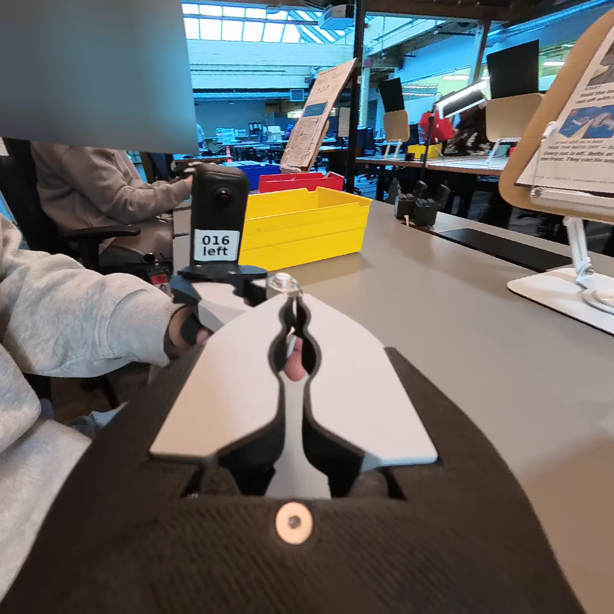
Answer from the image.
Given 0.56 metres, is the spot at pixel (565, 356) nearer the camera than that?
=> yes
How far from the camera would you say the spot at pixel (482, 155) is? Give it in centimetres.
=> 257.1 centimetres, roughly.
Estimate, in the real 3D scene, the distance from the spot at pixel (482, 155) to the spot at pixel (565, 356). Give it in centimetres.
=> Roughly 283.3 centimetres.
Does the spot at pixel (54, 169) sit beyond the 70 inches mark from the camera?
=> no
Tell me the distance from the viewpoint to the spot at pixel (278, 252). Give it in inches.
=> Roughly 21.4 inches from the viewpoint.
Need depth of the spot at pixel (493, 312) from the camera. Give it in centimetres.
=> Maybe 41.6 centimetres.
